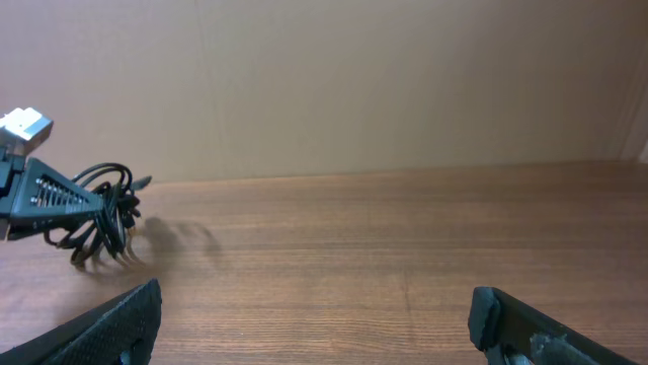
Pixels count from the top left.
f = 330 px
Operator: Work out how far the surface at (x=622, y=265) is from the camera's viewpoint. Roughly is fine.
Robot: Depth: 358 mm.
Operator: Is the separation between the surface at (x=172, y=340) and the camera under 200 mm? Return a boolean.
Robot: false
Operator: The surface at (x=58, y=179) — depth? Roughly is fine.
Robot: 349 mm from the camera.
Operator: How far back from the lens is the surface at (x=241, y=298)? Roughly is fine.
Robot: Depth: 356 mm.
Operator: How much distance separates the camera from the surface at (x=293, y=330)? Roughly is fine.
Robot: 314 mm.
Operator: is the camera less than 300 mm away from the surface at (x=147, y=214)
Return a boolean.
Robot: false
